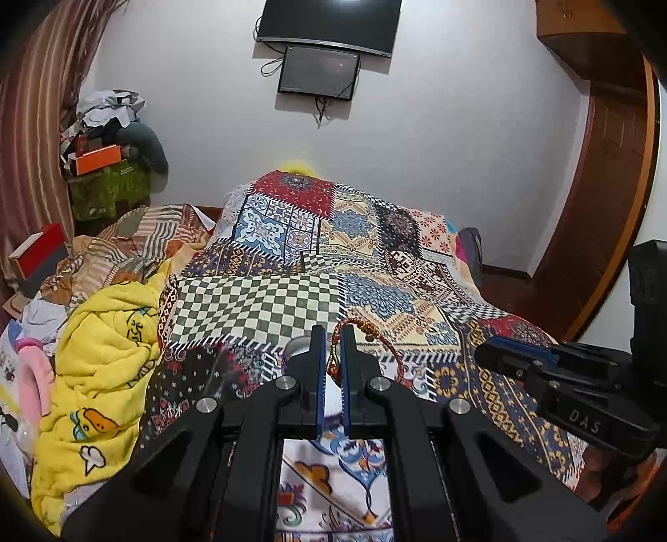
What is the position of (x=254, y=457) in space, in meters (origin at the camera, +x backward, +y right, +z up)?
(-0.048, -0.020, -0.046)

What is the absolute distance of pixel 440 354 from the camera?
309 mm

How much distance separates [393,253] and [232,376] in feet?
1.783

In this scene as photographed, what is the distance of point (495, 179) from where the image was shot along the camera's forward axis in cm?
144.1

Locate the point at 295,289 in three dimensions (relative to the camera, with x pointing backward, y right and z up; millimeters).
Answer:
(-352, -54, -29)

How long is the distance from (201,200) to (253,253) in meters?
1.230

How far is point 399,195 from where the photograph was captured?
1.522 m

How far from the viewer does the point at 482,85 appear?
1088 mm

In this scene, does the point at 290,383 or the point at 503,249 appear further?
the point at 503,249

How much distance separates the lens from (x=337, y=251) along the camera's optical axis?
2.088ft

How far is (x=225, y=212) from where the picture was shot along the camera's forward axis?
24.62 inches

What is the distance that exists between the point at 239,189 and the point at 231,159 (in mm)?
848

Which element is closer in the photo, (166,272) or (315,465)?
(315,465)

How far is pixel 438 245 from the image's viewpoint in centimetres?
77.9

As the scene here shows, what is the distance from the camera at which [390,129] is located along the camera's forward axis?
4.227 ft

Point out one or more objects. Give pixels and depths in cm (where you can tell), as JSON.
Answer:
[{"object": "white wall", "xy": [438, 124], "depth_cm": 126.2}, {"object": "yellow blanket", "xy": [99, 367]}, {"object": "brown wooden door", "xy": [604, 187]}]

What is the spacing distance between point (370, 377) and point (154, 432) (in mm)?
330

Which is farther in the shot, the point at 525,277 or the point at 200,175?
the point at 525,277
